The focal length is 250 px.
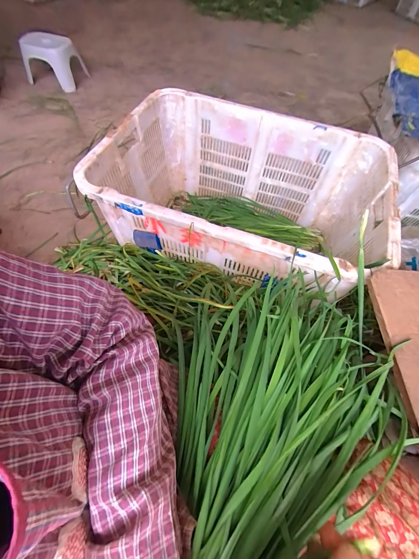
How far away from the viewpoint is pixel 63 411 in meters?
0.219

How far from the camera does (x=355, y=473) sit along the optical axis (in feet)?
0.856

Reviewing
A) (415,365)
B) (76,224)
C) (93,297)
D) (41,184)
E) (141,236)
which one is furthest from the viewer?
(41,184)

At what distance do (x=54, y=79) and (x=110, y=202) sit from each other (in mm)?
1204

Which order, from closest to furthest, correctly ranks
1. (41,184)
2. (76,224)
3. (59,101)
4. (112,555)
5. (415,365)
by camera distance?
(112,555) < (415,365) < (76,224) < (41,184) < (59,101)

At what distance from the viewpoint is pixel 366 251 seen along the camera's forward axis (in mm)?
540

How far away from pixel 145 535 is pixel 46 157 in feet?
4.104

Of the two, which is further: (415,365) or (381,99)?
(381,99)

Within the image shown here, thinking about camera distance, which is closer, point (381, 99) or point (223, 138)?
point (223, 138)

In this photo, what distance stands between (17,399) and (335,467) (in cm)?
31.1

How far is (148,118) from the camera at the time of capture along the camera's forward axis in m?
0.730

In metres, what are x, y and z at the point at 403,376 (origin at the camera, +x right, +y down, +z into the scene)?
(0.262, 0.131, 0.332)

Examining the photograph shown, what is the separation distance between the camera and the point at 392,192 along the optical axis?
21.75 inches

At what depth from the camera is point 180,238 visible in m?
0.561

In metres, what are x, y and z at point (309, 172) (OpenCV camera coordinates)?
(0.314, -0.338, 0.777)

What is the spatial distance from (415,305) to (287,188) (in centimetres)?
58.6

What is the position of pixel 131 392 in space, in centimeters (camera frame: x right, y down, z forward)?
(-7.7, 11.1, 24.2)

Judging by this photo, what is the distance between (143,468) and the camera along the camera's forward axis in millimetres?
223

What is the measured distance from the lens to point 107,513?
0.201 meters

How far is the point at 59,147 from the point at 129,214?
0.810m

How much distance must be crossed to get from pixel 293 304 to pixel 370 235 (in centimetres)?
32.4

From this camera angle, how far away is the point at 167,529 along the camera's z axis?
20.4cm

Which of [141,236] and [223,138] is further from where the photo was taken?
[223,138]
